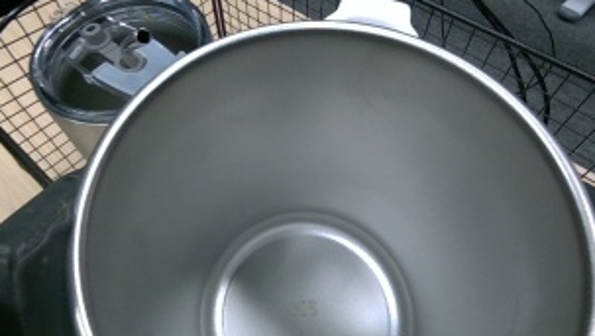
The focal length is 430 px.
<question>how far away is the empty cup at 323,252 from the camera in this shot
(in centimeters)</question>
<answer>about 10.8 cm</answer>
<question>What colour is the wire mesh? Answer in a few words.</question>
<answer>Black</answer>
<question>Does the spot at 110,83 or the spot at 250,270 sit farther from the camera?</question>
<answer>the spot at 110,83</answer>
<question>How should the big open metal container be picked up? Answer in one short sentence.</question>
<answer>Grip it firmly by the rim or around the sides and lift it straight up, keeping it level.</answer>
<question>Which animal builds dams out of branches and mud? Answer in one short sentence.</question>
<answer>Beavers build dams out of branches and mud.</answer>
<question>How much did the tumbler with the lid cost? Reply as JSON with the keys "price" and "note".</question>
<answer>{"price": null, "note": "The photo doesn't show what the tumbler cost."}</answer>
